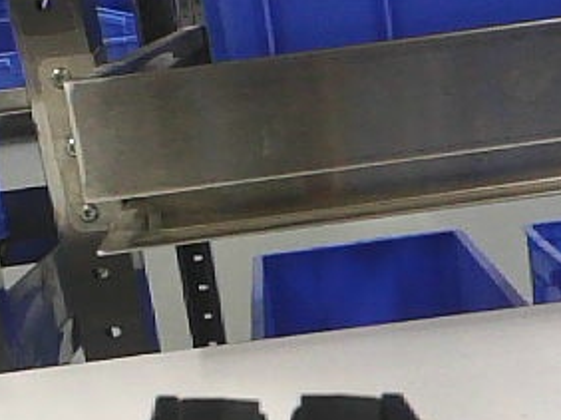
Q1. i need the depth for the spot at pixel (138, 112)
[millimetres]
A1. 558 millimetres.

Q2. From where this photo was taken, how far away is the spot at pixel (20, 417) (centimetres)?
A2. 56.0 centimetres.

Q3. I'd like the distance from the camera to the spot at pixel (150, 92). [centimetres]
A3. 55.5 centimetres.

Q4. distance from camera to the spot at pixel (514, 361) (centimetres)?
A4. 55.5 centimetres.

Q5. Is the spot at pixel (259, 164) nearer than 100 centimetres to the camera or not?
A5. Yes.

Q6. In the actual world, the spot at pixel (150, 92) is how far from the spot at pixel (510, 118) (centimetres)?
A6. 20.5 centimetres.

